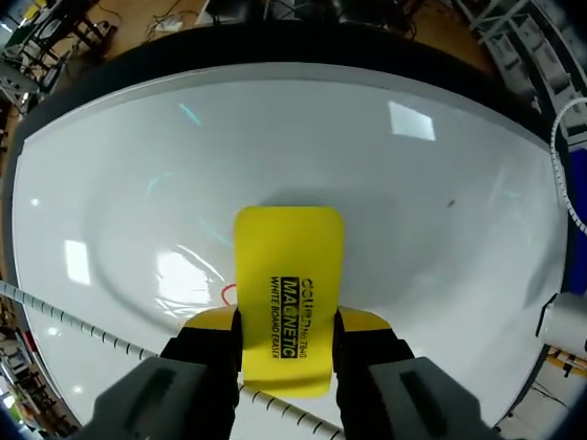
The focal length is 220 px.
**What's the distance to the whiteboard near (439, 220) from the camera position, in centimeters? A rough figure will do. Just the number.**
13

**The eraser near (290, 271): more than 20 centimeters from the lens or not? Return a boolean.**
false

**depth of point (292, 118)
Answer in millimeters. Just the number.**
124

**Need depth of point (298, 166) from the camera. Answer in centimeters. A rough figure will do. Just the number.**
12

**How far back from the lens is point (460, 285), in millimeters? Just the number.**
129

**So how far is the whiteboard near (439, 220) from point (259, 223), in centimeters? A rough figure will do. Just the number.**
12

